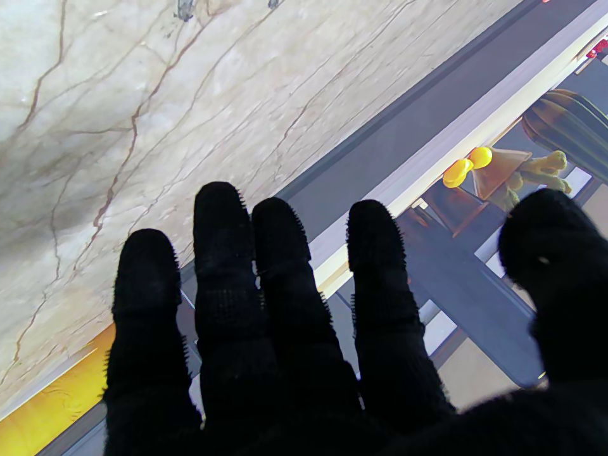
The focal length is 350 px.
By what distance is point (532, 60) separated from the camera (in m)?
0.56

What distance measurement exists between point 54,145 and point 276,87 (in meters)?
0.15

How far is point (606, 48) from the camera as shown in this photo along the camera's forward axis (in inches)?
23.13

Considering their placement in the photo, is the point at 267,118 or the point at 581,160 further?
the point at 581,160

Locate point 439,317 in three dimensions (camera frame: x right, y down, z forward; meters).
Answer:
(0.167, 0.110, 0.420)

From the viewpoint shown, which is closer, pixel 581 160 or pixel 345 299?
pixel 345 299

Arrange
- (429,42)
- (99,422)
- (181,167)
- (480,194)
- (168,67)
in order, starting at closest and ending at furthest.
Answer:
1. (168,67)
2. (181,167)
3. (99,422)
4. (429,42)
5. (480,194)

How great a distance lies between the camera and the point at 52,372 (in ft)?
1.29

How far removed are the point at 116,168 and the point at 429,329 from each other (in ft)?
1.22

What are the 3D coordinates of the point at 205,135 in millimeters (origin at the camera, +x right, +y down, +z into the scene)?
(-69, -65, 244)

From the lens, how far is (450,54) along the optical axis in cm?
55.6

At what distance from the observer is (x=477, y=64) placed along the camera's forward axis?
1.863ft

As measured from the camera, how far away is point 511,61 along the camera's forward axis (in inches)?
22.44

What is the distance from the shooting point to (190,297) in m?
0.44

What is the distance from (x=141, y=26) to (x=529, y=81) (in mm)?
613

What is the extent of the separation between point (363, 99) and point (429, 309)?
10.71 inches

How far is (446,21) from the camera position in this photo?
1.365 feet

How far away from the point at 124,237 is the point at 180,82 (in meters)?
0.15

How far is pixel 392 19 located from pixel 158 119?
0.23 meters

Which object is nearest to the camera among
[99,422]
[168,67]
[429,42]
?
[168,67]

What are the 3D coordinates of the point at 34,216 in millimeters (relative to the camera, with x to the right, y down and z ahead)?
(-145, -6, 189)

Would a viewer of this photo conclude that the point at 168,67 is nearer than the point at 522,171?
Yes

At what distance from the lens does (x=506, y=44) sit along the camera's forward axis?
1.913ft
